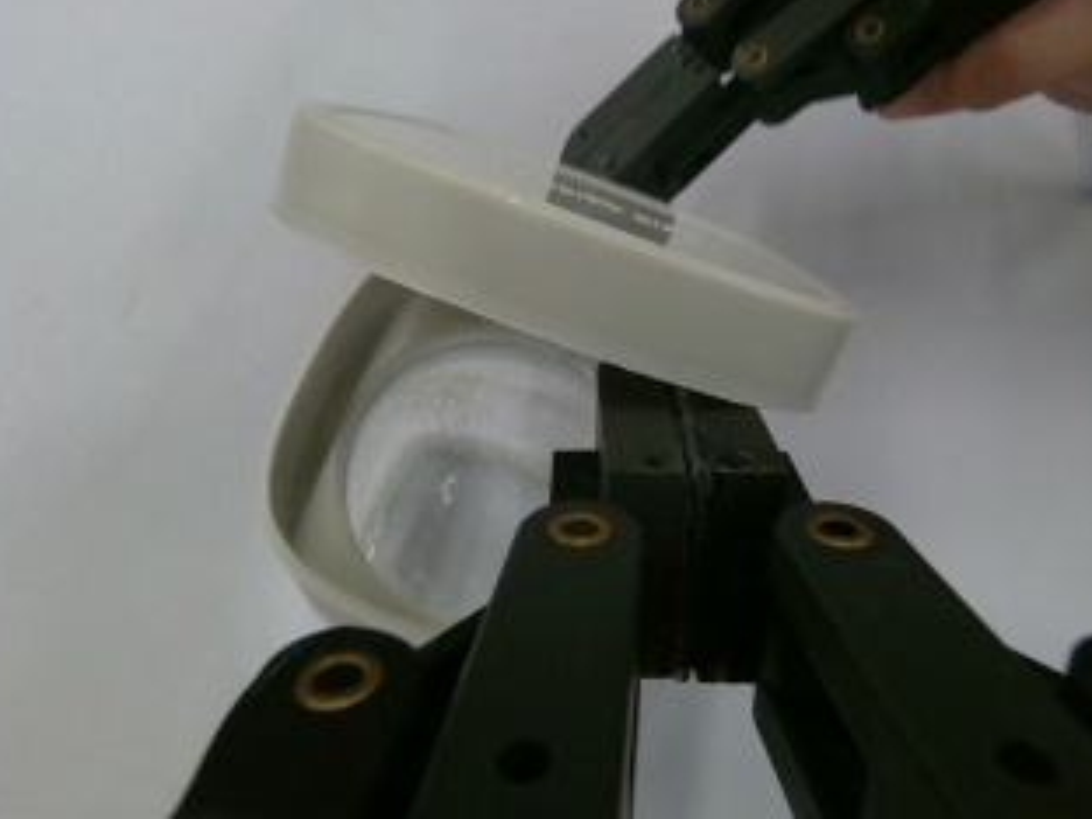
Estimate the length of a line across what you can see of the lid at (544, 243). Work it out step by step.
Real span ≈ 7.1 cm
Endpoints: (288, 141), (834, 360)
Span in pixels = √((834 - 288)² + (360 - 141)²) = 588 px
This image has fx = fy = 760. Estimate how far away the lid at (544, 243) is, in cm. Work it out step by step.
Depth = focal length × real span / span in pixels = 760 × 7.1 / 588 = 9.2 cm
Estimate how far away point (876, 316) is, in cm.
28.3
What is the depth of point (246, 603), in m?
0.205
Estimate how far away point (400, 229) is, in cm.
8.8
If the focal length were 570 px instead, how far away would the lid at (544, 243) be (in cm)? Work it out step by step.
Depth = focal length × real span / span in pixels = 570 × 7.1 / 588 = 6.9 cm
